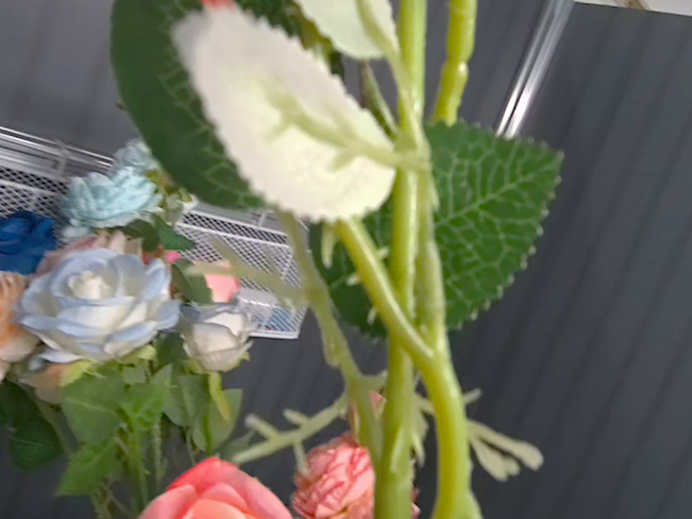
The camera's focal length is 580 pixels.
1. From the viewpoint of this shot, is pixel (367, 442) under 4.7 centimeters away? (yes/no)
No
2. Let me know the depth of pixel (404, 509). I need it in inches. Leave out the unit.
3.4
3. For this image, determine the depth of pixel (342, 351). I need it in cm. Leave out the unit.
11.4
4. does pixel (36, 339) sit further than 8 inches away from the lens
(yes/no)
Yes
